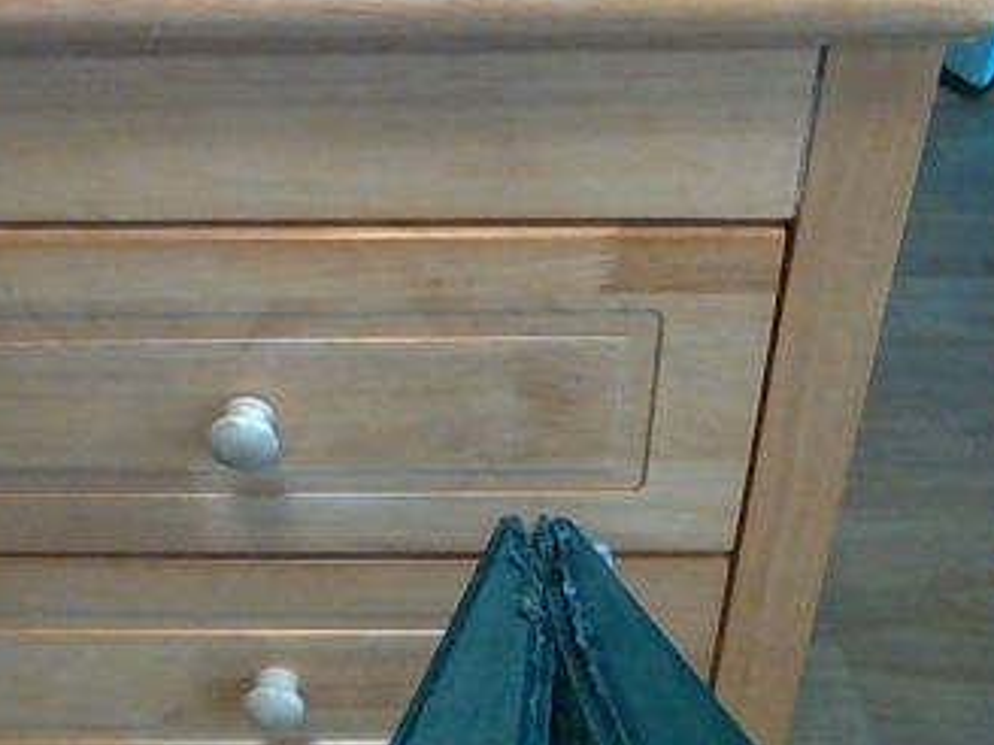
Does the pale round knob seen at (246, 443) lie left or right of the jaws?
Left.
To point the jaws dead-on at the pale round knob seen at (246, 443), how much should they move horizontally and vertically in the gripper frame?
6.5 cm left, 19.0 cm down.
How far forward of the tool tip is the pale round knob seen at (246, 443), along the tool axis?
Approx. 25.8 cm.
